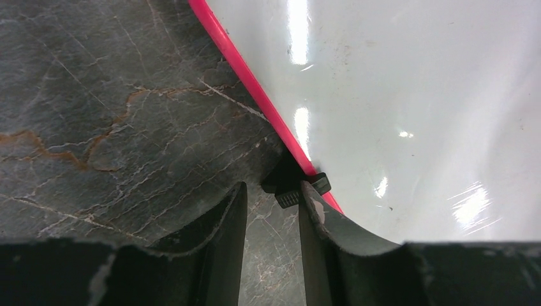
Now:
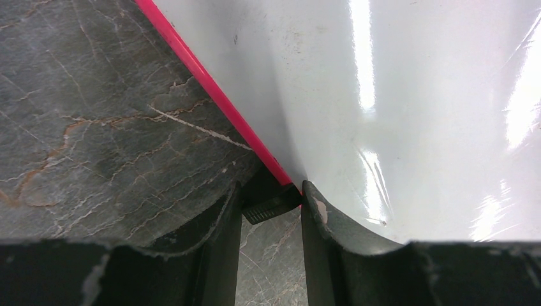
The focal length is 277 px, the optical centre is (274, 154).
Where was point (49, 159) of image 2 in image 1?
[113, 125]
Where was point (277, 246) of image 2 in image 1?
[294, 217]
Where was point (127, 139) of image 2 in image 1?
[179, 110]
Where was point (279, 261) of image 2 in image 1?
[295, 230]
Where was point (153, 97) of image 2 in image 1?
[203, 71]
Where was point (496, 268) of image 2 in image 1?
on the gripper
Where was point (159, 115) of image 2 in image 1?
[207, 88]
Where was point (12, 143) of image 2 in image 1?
[82, 108]
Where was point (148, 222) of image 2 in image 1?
[194, 190]
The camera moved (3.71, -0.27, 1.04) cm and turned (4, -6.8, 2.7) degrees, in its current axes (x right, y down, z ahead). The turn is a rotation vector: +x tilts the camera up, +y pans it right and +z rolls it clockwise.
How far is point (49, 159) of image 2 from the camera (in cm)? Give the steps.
In image 1: (113, 125)
Lens distortion: small
With the camera's turn undone = (113, 125) rotated by (-4, 6.8, -2.7) degrees = (154, 152)
Disparity in x = 154 - 49 = 105 px
Pixels from centre = 154 - 274 = -120 px
Depth = (focal length * move right - pixels from centre * move ahead) / disparity = (277 * 3.71 - (-120) * 1.04) / 105 = (1027.67 - (-124.8)) / 105 = 1152.47 / 105 = 11.0 cm
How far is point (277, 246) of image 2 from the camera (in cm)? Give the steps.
In image 1: (294, 217)
Lens distortion: small
With the camera's turn undone = (294, 217) rotated by (-4, 6.8, -2.7) degrees = (332, 237)
Disparity in x = 332 - 277 = 55 px
Pixels from centre = 332 - 274 = 58 px
Depth = (focal length * move right - pixels from centre * move ahead) / disparity = (277 * 3.71 - 58 * 1.04) / 55 = (1027.67 - 60.32) / 55 = 967.35 / 55 = 17.6 cm
